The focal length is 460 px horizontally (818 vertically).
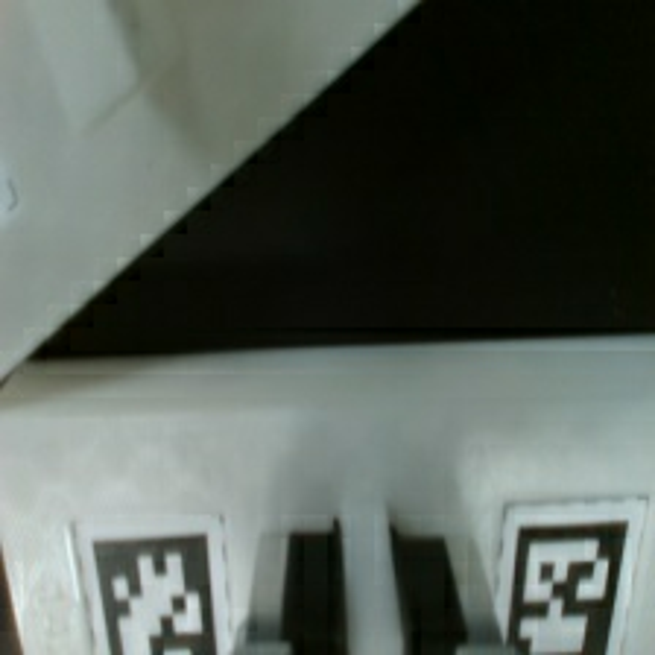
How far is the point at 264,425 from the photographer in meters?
0.068

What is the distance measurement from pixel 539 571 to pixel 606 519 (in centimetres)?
1.1

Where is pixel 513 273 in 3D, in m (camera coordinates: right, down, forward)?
(0.033, -0.005, 0.084)

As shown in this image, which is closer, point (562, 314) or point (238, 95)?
point (238, 95)

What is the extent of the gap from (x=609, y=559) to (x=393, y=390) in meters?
0.039

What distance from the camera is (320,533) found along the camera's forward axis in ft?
0.235

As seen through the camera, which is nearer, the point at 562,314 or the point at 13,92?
the point at 13,92

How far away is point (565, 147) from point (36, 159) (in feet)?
0.276

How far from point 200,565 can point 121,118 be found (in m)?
0.039

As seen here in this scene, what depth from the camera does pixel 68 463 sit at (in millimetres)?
68

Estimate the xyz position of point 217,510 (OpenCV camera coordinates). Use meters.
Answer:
(-0.018, 0.016, 0.071)

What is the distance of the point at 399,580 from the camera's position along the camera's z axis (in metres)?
0.068

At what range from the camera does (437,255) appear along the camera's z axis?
0.083 metres

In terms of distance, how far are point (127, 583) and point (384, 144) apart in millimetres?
58

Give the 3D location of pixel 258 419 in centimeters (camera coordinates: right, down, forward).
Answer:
(-1.1, 0.8, 6.8)

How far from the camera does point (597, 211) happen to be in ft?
0.272

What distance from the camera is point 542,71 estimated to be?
0.254ft

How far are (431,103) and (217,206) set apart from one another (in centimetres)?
3.8

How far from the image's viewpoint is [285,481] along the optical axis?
0.230 feet

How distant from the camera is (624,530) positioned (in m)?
0.073
